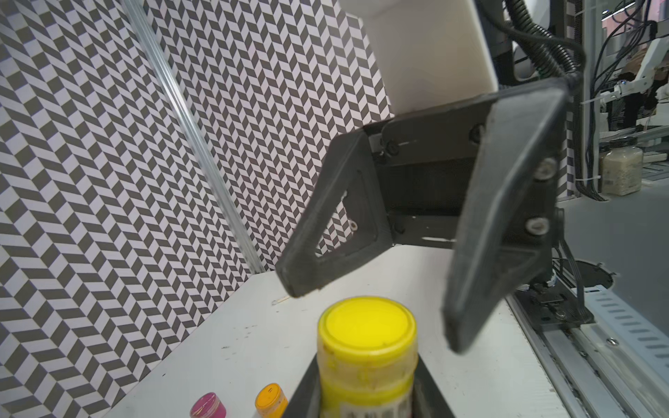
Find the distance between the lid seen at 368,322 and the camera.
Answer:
7.4 centimetres
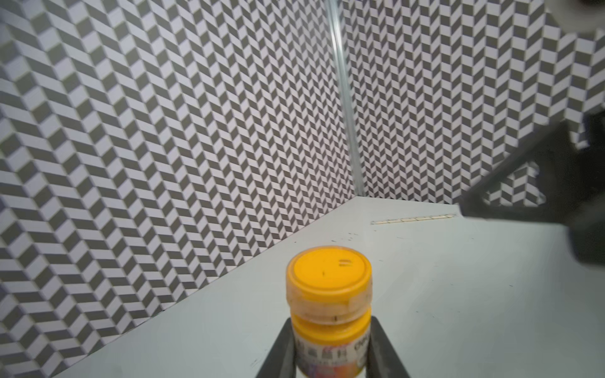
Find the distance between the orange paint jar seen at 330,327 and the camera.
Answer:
7.5 centimetres
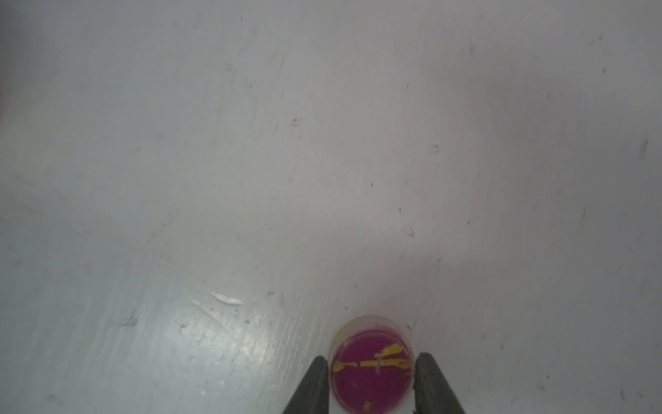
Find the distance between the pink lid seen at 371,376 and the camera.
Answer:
7.9 centimetres
